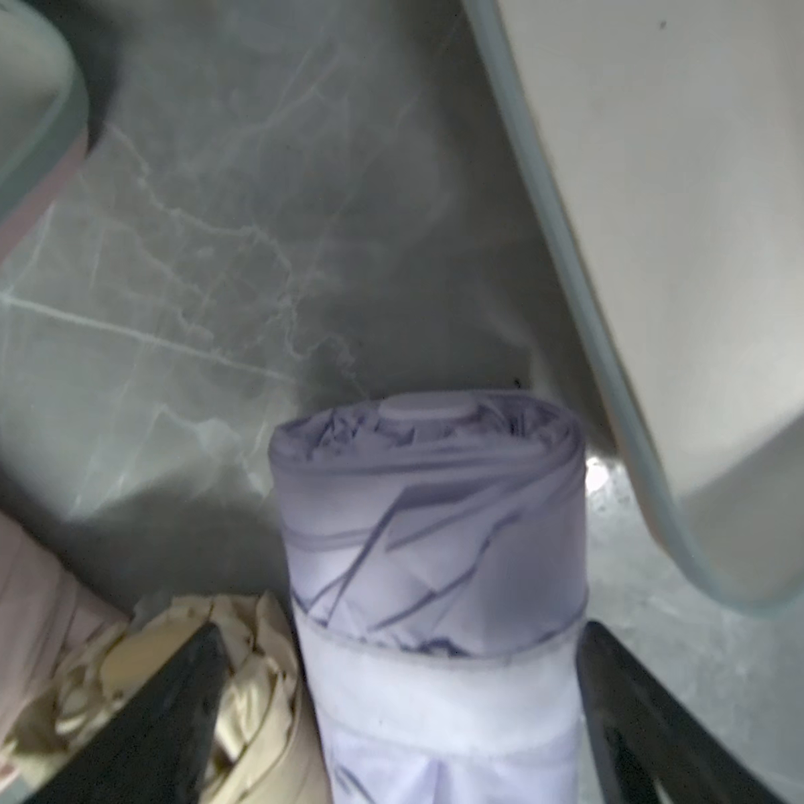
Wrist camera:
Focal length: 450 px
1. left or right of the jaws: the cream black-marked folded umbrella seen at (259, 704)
left
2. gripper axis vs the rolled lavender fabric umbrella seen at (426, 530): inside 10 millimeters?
no
